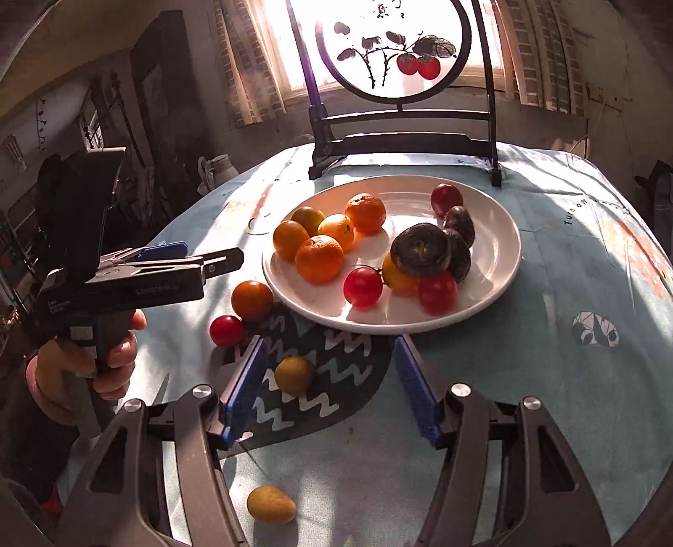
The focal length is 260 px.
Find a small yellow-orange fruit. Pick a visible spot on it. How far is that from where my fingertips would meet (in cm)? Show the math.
Where the fingertips would meet: pixel (335, 345), depth ≈ 12.9 cm
Small yellow-orange fruit: pixel (293, 375), depth ≈ 16.0 cm
Forward = object depth - fingertip depth = 16.0 - 12.9 = 3.1 cm
Right of the fingertips ≈ -2.7 cm
Down from the fingertips ≈ 3.0 cm
Straight-line distance = √(forward² + right² + down²) = √(3.1² + (-2.7)² + 3.0²) = 5.1 cm
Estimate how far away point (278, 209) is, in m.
0.400
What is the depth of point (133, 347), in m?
0.151
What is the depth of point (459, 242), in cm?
17.7
